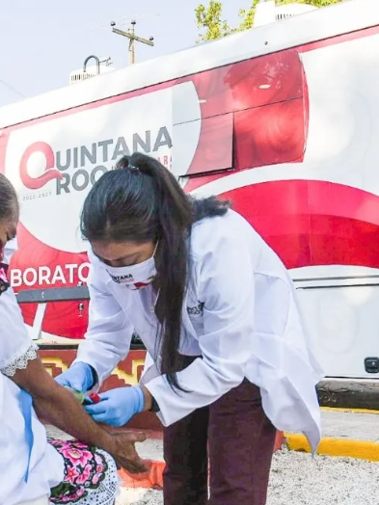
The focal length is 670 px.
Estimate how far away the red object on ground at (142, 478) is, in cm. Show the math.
Endpoints: (118, 472), (163, 475)
Physical size ≈ 21.5 cm
Apparent size = √((163 − 118)² + (475 − 472)²) = 45 px
Depth = focal length × physical size / apparent size = 670 × 21.5 / 45 = 320.1 cm
